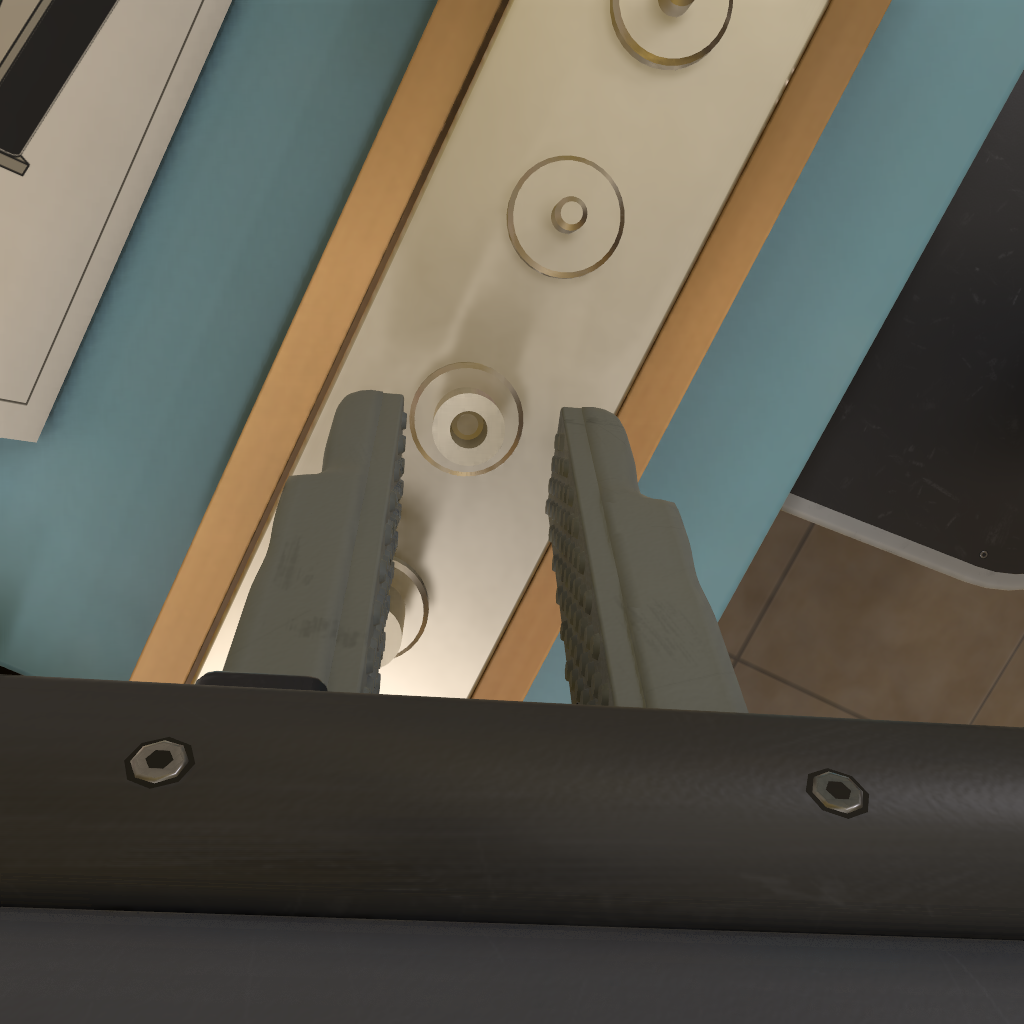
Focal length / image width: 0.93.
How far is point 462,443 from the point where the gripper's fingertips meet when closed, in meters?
0.015

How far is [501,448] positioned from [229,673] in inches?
4.13

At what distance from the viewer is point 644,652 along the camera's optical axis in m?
0.105

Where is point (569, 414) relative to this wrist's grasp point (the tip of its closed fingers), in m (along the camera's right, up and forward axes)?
(0.015, 0.006, -0.007)

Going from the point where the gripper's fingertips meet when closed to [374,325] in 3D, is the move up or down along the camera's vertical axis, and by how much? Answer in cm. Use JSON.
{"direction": "up", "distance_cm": 2.6}

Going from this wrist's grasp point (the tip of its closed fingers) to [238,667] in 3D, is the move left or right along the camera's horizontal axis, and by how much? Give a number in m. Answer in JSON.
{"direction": "left", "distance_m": 0.022}

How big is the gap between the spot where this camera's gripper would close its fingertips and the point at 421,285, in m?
0.042

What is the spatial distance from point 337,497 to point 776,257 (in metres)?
0.159

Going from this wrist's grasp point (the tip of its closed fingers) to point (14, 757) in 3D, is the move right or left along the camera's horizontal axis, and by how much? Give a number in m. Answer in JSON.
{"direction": "left", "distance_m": 0.030}

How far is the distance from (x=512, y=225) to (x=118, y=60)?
9.4 centimetres

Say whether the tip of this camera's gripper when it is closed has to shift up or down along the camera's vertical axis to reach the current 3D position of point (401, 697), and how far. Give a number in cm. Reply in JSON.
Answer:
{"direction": "down", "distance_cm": 2.5}

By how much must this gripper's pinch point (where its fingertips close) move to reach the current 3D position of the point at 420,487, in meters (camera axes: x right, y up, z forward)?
(-0.013, -0.005, 0.030)

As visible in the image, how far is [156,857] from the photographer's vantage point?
6.2 centimetres

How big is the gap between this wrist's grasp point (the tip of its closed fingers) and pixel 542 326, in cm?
3.9

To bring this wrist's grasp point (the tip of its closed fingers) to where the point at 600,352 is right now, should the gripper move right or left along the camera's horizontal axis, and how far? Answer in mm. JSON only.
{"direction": "right", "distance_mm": 23}

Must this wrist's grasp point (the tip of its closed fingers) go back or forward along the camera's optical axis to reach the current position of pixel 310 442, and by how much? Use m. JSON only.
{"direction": "forward", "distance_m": 0.027}

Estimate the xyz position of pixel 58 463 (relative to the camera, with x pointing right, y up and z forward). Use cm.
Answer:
(-11.3, 1.2, 23.9)

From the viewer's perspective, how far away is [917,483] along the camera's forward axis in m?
0.829

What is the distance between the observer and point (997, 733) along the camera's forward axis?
0.265 feet

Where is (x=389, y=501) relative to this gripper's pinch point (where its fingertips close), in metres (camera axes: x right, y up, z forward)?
(-0.011, -0.009, -0.033)
